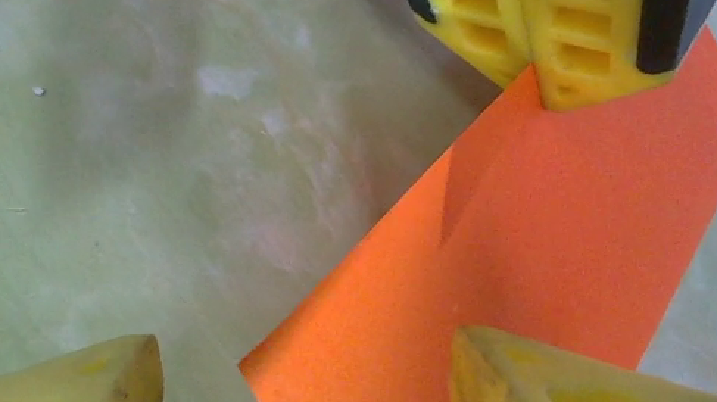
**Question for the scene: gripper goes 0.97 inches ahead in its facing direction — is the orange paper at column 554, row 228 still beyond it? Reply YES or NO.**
YES

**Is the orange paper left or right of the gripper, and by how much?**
2.3 inches to the right

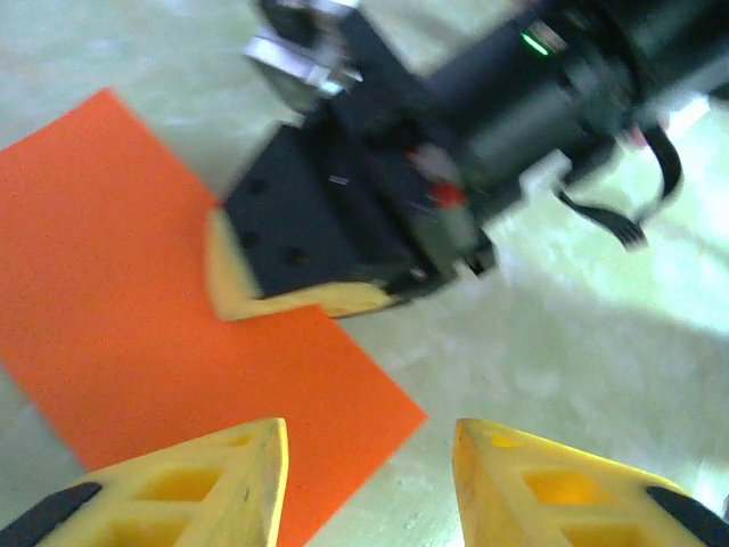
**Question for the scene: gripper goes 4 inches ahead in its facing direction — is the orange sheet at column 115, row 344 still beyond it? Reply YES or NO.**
NO

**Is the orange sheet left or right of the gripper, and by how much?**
3.9 inches to the left

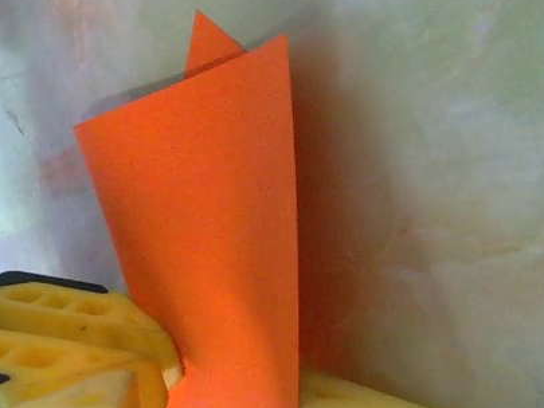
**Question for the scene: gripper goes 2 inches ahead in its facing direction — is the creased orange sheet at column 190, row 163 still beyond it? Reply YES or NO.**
NO

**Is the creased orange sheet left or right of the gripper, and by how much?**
0.1 inches to the left

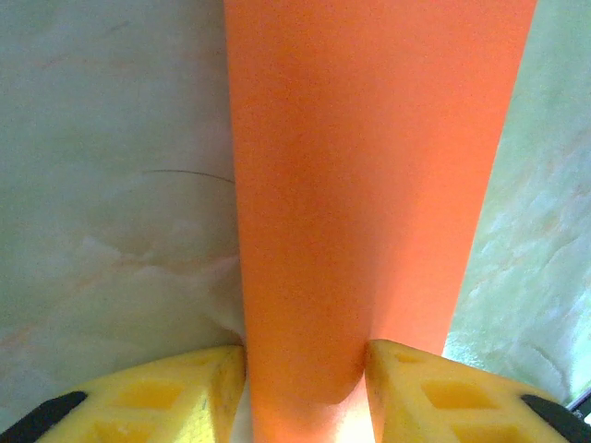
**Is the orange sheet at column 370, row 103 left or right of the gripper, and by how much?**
0.6 inches to the right

